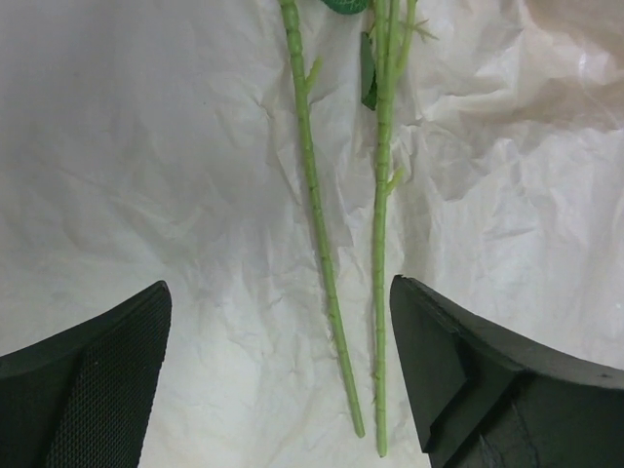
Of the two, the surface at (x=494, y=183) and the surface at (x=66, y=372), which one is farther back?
the surface at (x=494, y=183)
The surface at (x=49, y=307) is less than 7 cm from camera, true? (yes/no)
no
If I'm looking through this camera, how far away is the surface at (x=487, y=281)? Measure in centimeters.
roughly 22.6 cm
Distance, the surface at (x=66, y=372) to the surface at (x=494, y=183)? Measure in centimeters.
roughly 19.6 cm
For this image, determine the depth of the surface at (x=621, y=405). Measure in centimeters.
roughly 5.1 cm
